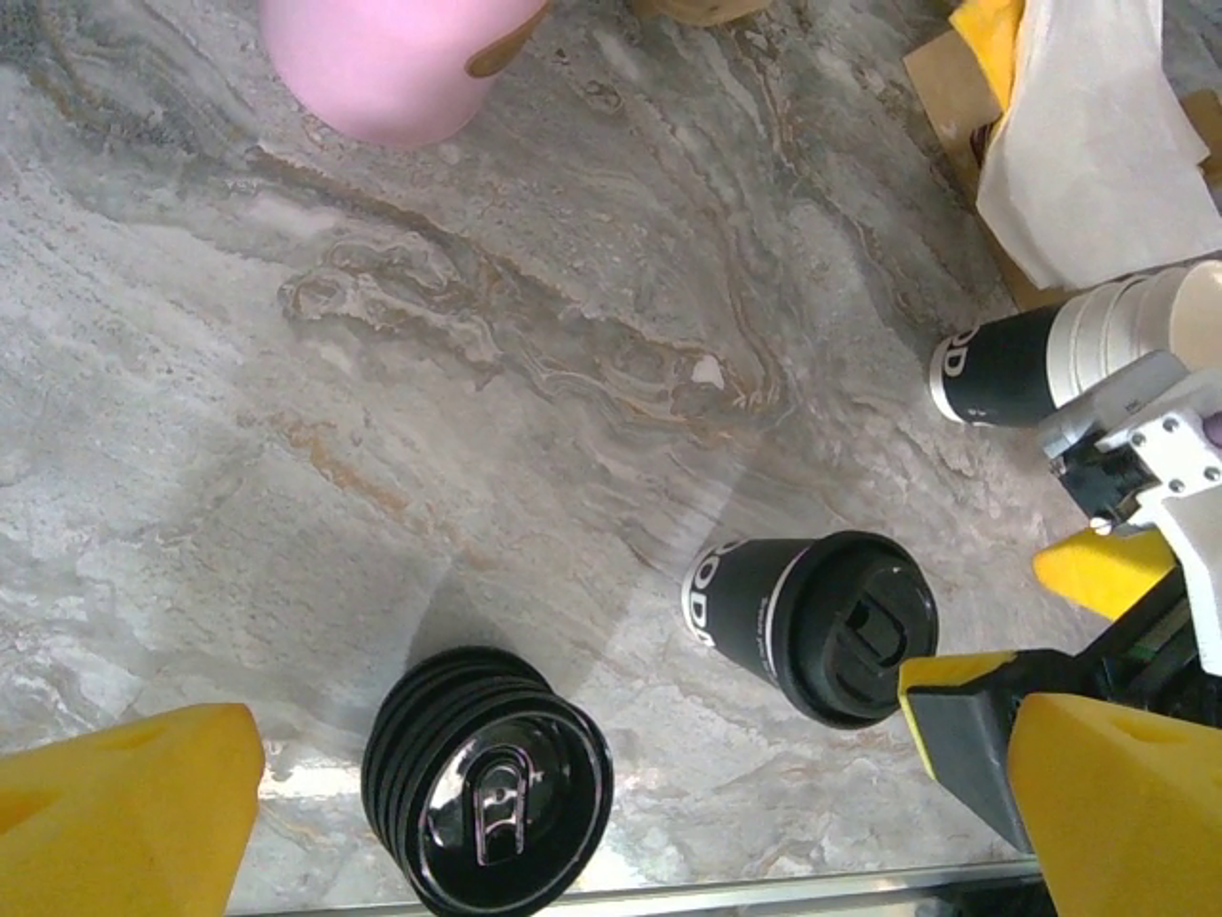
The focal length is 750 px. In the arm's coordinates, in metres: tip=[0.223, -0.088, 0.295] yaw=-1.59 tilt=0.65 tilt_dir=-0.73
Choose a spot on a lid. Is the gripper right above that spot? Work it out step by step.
Lid: pixel (863, 606)
Going straight down, the gripper lands at: (360, 554)
Error right in the image ~ 0.188 m
Error up in the image ~ -0.020 m
Image right, in the arm's axes = (cos(yaw), sin(yaw)) = (cos(-1.59), sin(-1.59)) = (-0.019, -1.000)
Image up, in the arm's axes = (-sin(yaw), cos(yaw)) = (1.000, -0.019)
Move = error right * image right + error up * image up = 0.188 * (-0.019, -1.000) + (-0.020) * (1.000, -0.019) = (-0.024, -0.188) m
Goal = tip + move = (0.223, -0.088) + (-0.024, -0.188) = (0.199, -0.276) m
Distance to move = sqrt((-0.024)**2 + (-0.188)**2) = 0.190 m
Lined up (within 0.02 m)? 0.190 >= 0.02, so no
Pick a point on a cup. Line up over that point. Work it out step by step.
Cup: pixel (821, 616)
Going straight down, the gripper lands at: (360, 554)
Error right in the image ~ 0.170 m
Error up in the image ~ -0.024 m
Image right, in the arm's axes = (cos(yaw), sin(yaw)) = (cos(-1.59), sin(-1.59)) = (-0.019, -1.000)
Image up, in the arm's axes = (-sin(yaw), cos(yaw)) = (1.000, -0.019)
Move = error right * image right + error up * image up = 0.170 * (-0.019, -1.000) + (-0.024) * (1.000, -0.019) = (-0.027, -0.170) m
Goal = tip + move = (0.223, -0.088) + (-0.027, -0.170) = (0.196, -0.258) m
Distance to move = sqrt((-0.027)**2 + (-0.170)**2) = 0.172 m
Lined up before the move (within 0.02 m)? 0.172 >= 0.02, so no
